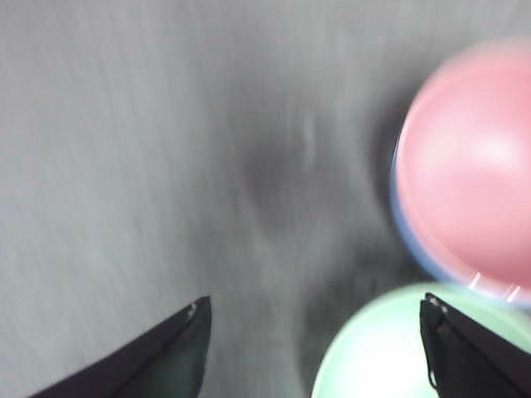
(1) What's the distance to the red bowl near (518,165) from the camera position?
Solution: 36.3 centimeters
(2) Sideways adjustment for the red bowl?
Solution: right 15.2 centimeters
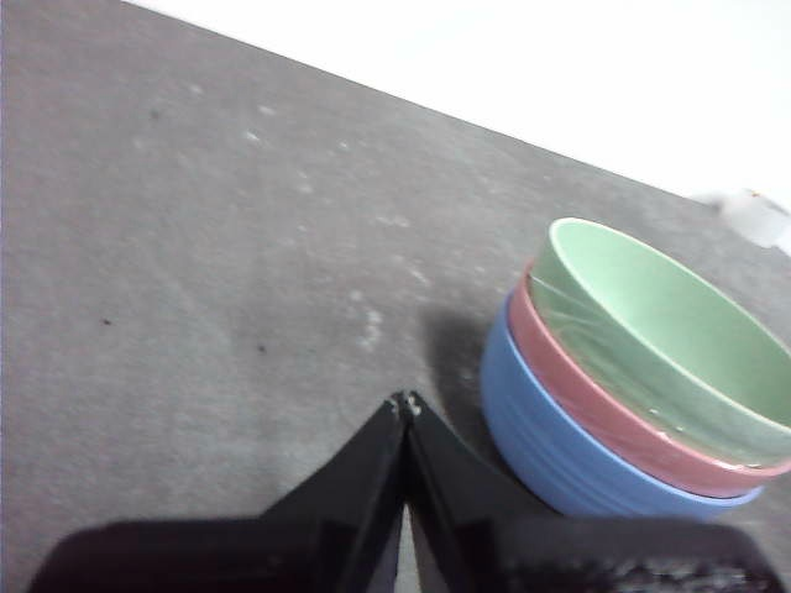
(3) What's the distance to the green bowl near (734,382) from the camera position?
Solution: 31.0 centimeters
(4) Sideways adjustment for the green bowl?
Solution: right 18.1 centimeters
